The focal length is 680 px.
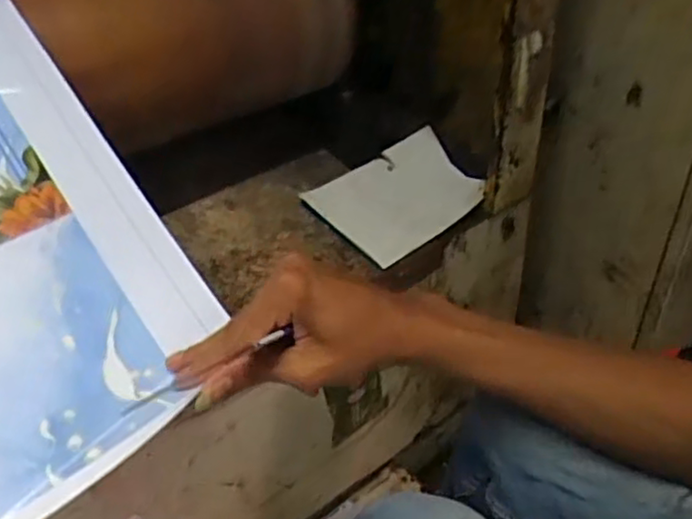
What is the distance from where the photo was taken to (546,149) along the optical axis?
107.9cm

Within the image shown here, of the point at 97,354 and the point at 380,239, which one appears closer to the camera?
the point at 97,354

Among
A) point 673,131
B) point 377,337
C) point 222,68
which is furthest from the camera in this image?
point 673,131

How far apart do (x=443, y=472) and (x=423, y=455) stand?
7.2 cm

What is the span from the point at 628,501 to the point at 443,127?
2.311ft

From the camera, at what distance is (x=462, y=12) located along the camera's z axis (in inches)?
33.69

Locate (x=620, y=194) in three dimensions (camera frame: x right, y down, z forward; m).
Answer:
(0.423, -0.100, 1.042)

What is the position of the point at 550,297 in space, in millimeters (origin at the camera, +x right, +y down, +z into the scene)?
(367, 68, 1213)

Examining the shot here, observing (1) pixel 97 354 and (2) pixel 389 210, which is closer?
(1) pixel 97 354

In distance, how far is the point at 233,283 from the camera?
0.77m

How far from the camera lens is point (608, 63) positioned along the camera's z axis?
886 millimetres

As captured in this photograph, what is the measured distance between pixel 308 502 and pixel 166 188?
47.6 cm

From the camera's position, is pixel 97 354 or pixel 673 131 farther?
pixel 673 131

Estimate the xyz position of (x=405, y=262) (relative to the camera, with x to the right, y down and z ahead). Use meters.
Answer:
(0.071, 0.004, 0.806)

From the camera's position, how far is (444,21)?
0.86m

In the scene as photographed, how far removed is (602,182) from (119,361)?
2.741 ft

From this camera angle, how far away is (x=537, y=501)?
441 millimetres

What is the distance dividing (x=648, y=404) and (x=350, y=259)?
44.3cm

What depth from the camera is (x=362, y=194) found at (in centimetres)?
88.2

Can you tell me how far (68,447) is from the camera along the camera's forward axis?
390mm

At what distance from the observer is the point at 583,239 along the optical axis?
3.678ft

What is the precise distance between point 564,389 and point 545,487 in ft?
0.25

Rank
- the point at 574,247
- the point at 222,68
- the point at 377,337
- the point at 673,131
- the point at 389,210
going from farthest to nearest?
the point at 574,247
the point at 673,131
the point at 389,210
the point at 222,68
the point at 377,337
